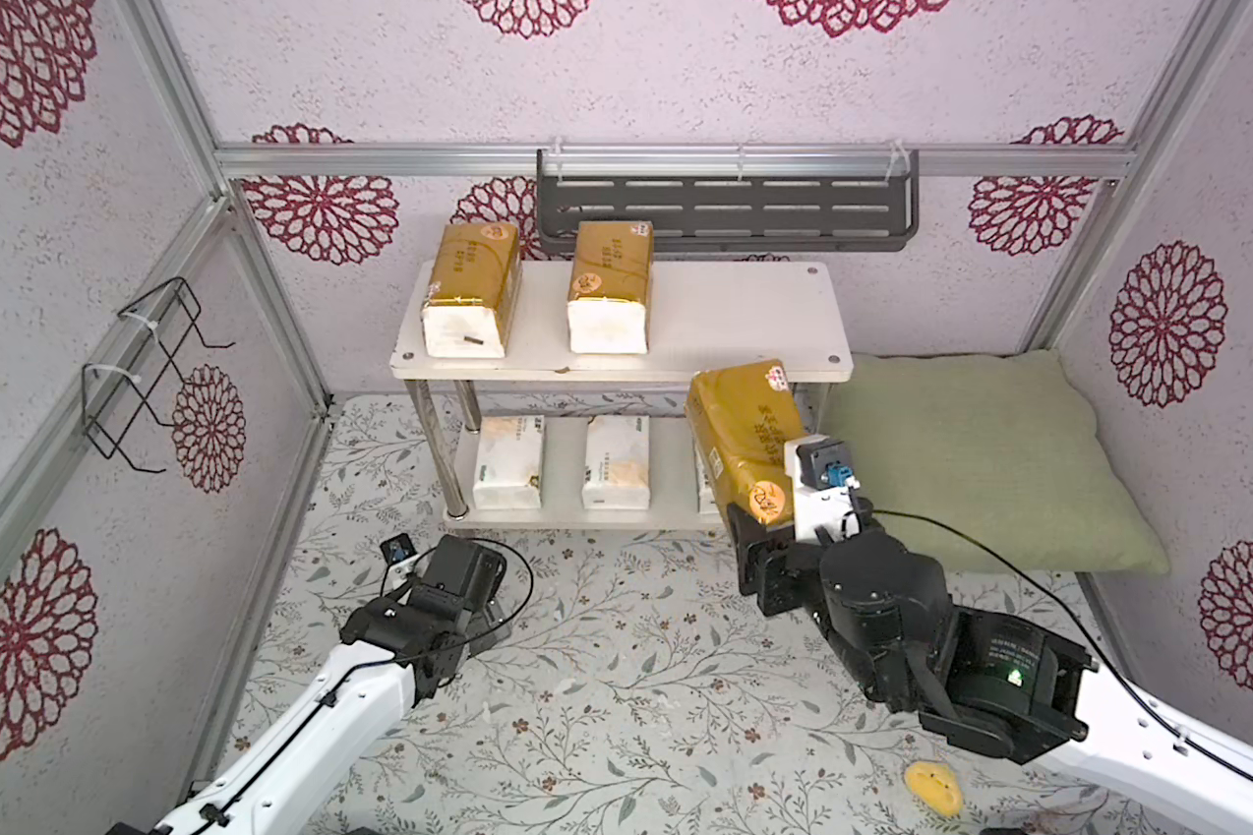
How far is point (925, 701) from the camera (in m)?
0.454
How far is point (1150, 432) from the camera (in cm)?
96.8
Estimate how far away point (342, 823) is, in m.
0.818
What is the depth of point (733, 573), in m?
1.025
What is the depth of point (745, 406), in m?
0.630
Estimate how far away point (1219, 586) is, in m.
0.856
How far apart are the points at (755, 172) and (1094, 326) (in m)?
0.565
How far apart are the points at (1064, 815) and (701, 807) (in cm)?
40.5
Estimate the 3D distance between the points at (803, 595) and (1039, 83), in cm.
77.0
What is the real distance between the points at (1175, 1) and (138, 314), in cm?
121.4
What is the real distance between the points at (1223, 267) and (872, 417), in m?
0.435
